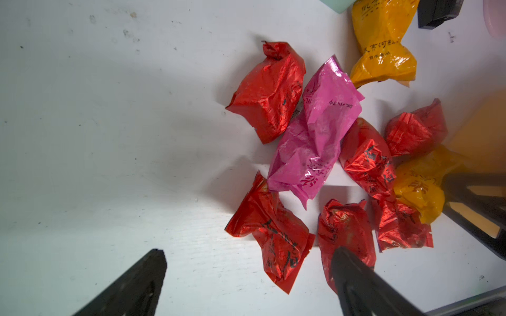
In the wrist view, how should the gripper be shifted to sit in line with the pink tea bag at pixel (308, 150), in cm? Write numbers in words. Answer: right by five centimetres / up by three centimetres
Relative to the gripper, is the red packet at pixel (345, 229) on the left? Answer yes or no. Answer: no
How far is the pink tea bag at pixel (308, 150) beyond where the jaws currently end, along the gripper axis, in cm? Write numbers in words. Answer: seven centimetres
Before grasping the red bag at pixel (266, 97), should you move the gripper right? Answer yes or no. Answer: yes
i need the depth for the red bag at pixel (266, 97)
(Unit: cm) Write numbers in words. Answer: fourteen centimetres
